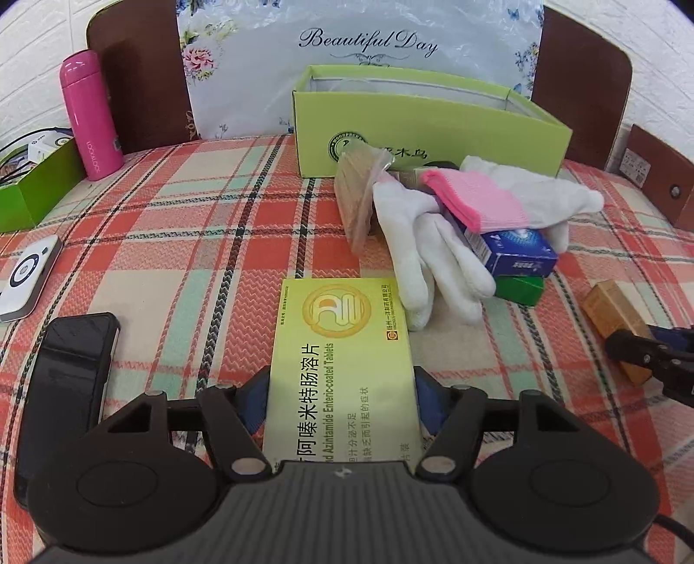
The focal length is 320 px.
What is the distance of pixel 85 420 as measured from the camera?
0.130 m

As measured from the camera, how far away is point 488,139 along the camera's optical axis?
10.15 inches

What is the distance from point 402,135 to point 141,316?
0.847 ft

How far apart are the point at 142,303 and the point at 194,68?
1.086 ft

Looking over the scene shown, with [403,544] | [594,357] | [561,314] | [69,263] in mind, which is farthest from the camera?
[69,263]

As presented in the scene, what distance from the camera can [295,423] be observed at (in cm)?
12.1

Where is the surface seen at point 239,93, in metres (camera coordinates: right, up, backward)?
(-0.138, 0.268, -0.354)

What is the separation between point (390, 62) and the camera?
33.2 cm

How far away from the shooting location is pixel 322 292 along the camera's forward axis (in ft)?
0.536

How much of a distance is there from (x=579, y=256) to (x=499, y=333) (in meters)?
0.153

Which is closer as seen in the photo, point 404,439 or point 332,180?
point 404,439

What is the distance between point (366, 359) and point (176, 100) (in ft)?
1.439

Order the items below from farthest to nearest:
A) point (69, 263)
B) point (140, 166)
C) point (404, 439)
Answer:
point (140, 166), point (69, 263), point (404, 439)

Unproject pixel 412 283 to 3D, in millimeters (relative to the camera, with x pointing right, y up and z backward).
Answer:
(37, 5, -169)

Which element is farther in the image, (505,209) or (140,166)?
(140,166)

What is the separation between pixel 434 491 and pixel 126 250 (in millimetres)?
280

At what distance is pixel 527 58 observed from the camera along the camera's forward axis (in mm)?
304

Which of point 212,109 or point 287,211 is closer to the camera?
point 287,211

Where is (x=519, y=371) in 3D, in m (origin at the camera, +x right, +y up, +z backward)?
(0.106, -0.047, -0.168)

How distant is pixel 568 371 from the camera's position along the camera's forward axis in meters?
0.167

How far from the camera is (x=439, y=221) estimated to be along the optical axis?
0.634 ft

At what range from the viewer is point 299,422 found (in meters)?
0.121

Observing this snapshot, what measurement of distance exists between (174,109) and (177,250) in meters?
0.283
